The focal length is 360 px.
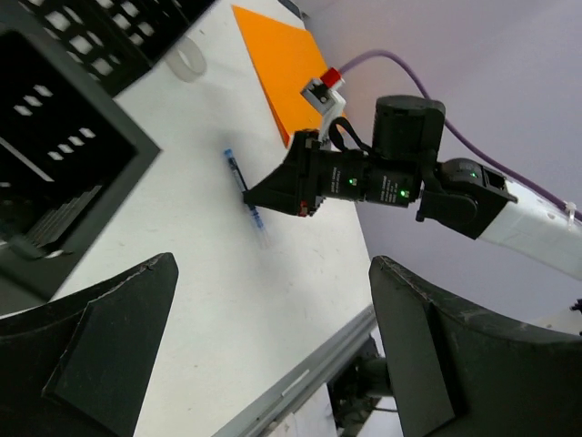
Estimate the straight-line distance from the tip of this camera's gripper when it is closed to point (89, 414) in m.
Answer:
0.082

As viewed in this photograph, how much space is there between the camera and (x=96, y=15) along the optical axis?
261 millimetres

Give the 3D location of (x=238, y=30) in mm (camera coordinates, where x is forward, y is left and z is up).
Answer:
(580, 74, 313)

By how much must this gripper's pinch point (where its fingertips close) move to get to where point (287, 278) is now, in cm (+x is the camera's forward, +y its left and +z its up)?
(37.2, -1.1, -6.5)

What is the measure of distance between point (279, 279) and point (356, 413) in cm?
27.4

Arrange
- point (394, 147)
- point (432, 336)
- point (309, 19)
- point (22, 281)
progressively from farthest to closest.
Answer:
point (309, 19), point (394, 147), point (22, 281), point (432, 336)

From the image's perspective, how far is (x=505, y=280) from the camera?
731 mm

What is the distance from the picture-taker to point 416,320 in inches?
3.82

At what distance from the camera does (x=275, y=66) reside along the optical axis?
64.6cm

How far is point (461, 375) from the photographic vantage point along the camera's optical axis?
0.237ft

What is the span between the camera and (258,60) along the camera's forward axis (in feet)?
1.987

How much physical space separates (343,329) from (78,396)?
58.2cm

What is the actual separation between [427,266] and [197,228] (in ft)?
1.939

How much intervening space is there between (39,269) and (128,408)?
0.248 feet

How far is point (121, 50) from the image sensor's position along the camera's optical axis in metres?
0.278

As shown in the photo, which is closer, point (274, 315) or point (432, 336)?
point (432, 336)

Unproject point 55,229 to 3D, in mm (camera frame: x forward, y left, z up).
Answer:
(182, 117, -4)

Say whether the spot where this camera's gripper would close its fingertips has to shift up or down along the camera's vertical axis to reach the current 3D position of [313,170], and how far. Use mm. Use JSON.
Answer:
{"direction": "up", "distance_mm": 75}

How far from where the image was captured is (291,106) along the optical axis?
0.649 metres

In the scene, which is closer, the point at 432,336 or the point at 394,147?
the point at 432,336

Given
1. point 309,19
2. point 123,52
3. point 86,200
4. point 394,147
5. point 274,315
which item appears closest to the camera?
point 86,200

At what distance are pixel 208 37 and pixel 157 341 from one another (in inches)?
19.22

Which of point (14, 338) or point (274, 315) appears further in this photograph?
point (274, 315)

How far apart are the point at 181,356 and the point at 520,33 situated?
2.691ft

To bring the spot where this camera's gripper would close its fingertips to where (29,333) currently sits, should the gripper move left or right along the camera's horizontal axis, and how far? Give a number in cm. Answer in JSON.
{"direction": "left", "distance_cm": 4.4}

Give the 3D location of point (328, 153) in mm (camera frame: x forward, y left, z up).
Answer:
(410, -51, 78)

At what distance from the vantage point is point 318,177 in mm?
413
